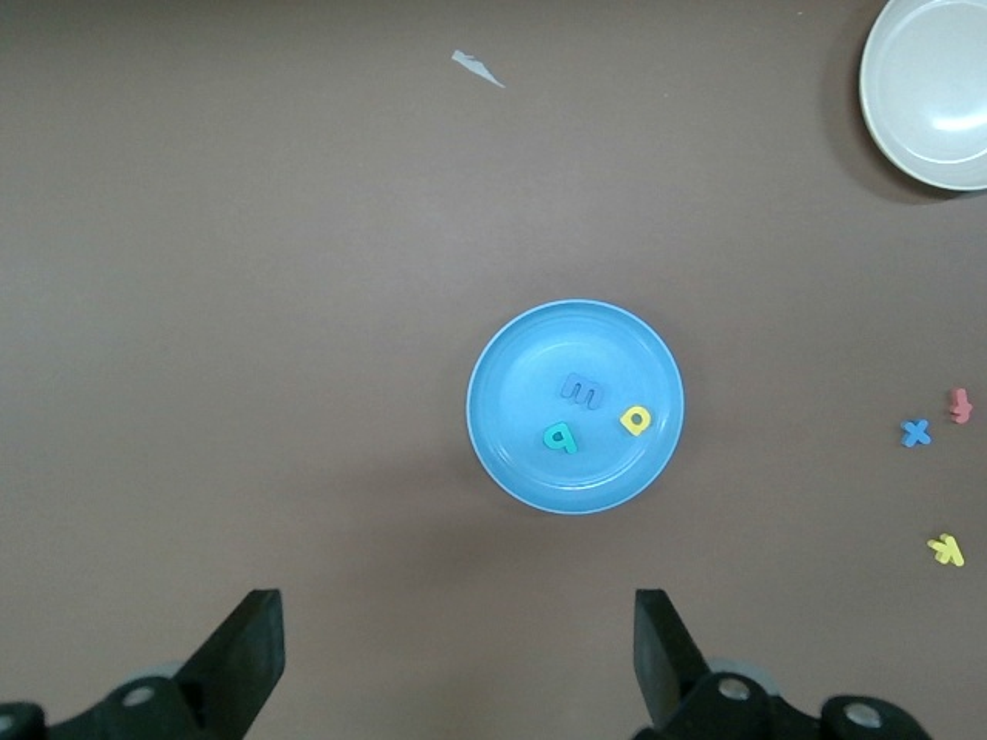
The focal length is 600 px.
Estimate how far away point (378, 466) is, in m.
0.569
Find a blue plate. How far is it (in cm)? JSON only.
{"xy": [571, 381], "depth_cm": 55.6}
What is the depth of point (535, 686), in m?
0.591
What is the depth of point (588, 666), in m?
0.589
